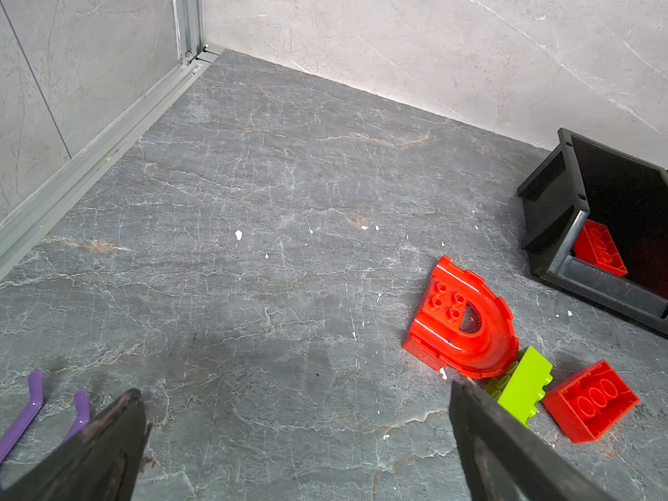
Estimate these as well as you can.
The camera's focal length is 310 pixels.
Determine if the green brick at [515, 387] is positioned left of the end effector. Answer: Nope
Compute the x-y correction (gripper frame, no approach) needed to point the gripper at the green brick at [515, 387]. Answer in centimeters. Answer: 15 cm to the right; 10 cm down
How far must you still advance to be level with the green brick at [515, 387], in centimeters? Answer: 9 cm
